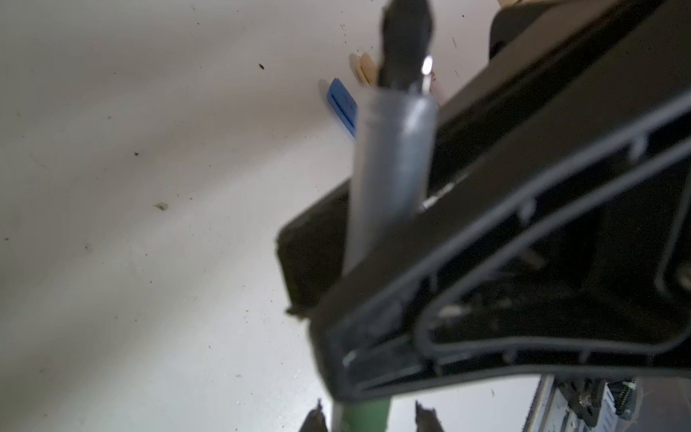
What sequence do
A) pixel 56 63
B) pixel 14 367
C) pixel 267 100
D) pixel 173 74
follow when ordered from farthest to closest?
pixel 267 100, pixel 173 74, pixel 56 63, pixel 14 367

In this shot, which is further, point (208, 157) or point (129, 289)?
point (208, 157)

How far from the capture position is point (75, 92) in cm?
19.8

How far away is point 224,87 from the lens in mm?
242

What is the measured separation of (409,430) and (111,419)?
181 millimetres

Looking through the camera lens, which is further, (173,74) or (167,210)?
(173,74)

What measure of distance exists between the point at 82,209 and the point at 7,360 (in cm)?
6.8

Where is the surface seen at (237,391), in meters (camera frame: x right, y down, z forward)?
(-0.060, 0.093, 0.189)

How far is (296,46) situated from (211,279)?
0.610ft

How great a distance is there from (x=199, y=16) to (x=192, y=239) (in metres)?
0.15

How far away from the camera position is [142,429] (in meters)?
0.17

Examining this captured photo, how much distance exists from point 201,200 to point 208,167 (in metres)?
0.02

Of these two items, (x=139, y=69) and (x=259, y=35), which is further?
(x=259, y=35)

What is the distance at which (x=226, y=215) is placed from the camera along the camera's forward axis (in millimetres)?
216

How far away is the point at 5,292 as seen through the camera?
0.16 meters

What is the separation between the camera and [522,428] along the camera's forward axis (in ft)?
0.94

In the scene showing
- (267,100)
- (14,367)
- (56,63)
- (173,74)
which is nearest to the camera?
(14,367)

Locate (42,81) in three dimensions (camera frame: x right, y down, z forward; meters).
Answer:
(-0.155, -0.064, 0.192)

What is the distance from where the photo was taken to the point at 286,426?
195 millimetres

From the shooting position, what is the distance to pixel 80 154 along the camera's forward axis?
0.19m

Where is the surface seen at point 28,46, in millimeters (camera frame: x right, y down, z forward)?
(-163, -81, 194)

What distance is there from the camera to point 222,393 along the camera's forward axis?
186 millimetres

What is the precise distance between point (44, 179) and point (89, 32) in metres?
0.09
